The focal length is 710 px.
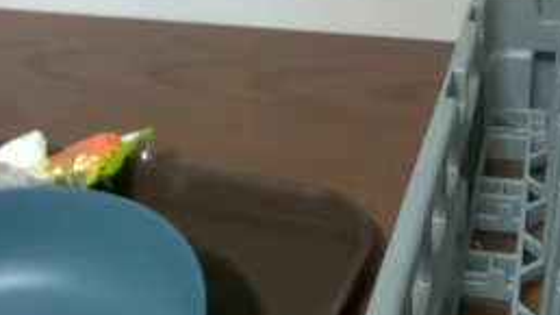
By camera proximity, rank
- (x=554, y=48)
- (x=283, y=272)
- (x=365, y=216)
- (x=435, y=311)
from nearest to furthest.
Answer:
(x=435, y=311) → (x=283, y=272) → (x=365, y=216) → (x=554, y=48)

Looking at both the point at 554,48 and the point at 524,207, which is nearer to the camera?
the point at 524,207

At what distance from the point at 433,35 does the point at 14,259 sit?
0.387 meters

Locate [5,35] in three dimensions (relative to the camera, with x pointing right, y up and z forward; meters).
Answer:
(-0.243, 0.111, 0.702)

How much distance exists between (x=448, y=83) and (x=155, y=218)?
0.478ft

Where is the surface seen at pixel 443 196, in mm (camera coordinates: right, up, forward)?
(66, -16, 278)

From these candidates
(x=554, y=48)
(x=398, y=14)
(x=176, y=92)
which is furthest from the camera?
(x=398, y=14)

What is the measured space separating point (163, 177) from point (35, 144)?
85 millimetres

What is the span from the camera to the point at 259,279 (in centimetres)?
36.6

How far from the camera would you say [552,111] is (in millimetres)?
420

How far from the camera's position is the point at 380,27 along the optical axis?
24.63 inches

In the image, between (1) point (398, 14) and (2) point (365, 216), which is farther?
(1) point (398, 14)

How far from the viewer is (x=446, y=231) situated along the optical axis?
28.8 cm

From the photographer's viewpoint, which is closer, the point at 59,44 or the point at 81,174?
the point at 81,174

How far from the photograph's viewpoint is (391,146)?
0.468 metres

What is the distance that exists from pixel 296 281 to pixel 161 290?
0.227 feet

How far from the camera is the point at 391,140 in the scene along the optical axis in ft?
1.562

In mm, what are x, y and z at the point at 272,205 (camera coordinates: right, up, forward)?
(-3, -27, 416)

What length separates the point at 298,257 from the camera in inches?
14.81

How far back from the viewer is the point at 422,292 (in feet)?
0.820

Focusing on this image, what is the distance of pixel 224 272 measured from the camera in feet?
1.224

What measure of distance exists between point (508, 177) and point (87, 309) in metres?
0.239

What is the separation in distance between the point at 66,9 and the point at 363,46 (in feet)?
1.013
